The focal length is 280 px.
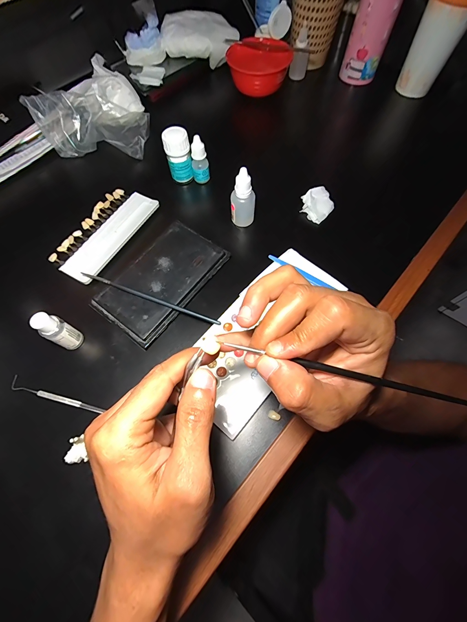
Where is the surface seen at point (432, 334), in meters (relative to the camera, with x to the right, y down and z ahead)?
(0.802, 0.096, 1.110)

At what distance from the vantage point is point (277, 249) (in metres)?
0.804

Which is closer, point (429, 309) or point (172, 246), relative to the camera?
point (172, 246)

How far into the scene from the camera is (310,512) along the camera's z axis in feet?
1.429

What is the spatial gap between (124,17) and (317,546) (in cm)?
93.8

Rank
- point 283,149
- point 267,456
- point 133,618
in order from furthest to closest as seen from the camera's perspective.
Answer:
point 283,149, point 267,456, point 133,618

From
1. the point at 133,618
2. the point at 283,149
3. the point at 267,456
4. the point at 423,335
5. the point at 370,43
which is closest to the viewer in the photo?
the point at 133,618

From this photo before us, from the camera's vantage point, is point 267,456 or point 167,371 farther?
point 267,456

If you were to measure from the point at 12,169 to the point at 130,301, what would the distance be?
0.308 metres

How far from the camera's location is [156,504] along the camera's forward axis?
14.3cm

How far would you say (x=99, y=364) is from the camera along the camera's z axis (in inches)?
11.81

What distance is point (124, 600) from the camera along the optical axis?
15.0 centimetres

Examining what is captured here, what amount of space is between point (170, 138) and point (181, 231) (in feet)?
0.393

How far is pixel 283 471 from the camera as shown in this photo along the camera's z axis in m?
0.254

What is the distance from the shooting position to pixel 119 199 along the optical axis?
396 millimetres

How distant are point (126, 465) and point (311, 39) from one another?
0.669 meters

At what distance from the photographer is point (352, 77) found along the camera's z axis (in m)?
0.490

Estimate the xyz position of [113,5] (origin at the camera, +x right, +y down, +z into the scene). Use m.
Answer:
(-0.212, -0.538, 0.486)

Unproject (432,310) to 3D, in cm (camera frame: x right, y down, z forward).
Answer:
(80.8, -0.1, 111.9)

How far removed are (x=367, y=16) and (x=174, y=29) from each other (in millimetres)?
311

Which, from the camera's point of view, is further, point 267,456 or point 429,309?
point 429,309

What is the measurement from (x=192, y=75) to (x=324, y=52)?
24.7 centimetres

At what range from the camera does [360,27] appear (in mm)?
432
